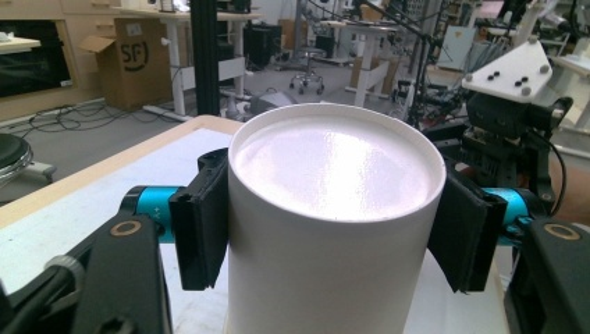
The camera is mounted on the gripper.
The difference in camera distance, pixel (448, 57) minus pixel (490, 98), is 444.3 cm.
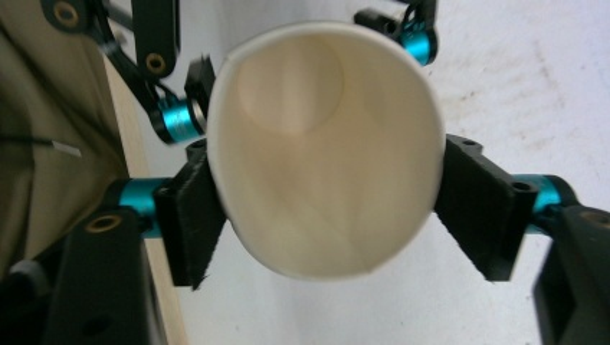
The difference in camera distance, pixel (28, 153) minus pixel (173, 319), is 7.1 cm.
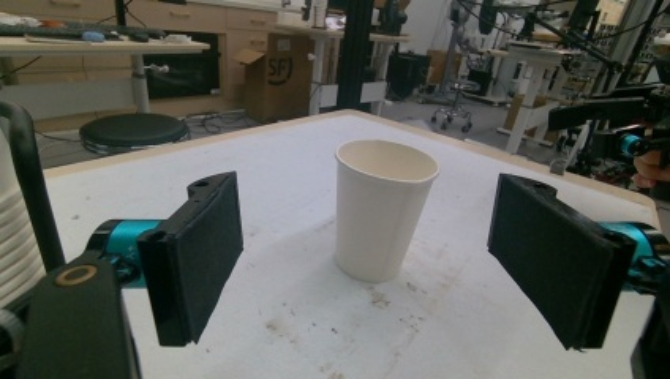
The difference in camera distance, pixel (307, 157) minus pixel (283, 300), is 23.4 cm.
